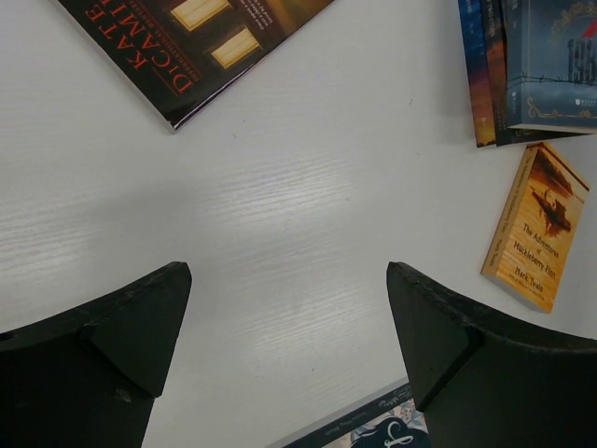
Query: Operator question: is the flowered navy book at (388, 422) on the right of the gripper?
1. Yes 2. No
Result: 1
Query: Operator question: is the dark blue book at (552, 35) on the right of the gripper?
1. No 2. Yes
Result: 2
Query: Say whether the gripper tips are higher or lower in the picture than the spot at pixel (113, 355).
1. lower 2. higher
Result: 2
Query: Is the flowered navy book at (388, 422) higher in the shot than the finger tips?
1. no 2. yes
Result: 1
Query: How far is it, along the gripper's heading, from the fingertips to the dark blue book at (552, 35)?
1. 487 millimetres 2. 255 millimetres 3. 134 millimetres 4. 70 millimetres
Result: 2
